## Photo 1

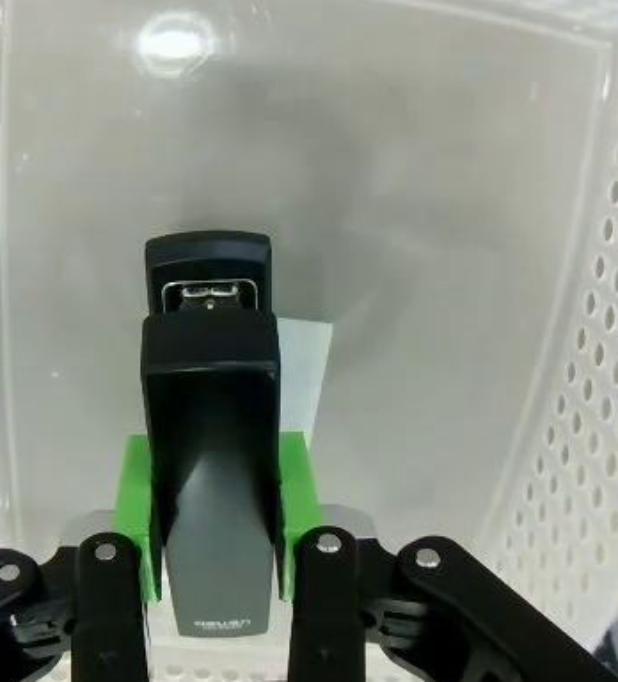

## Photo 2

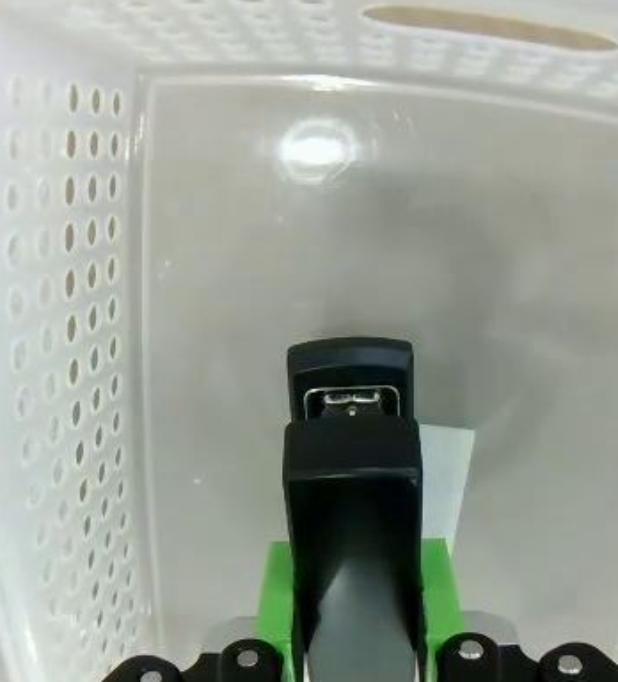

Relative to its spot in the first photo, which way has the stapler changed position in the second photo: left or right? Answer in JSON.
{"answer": "right"}
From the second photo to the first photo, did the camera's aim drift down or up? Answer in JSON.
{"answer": "down"}
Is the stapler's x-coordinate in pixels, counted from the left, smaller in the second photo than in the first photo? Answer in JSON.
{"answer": "no"}
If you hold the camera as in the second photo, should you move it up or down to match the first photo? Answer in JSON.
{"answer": "down"}
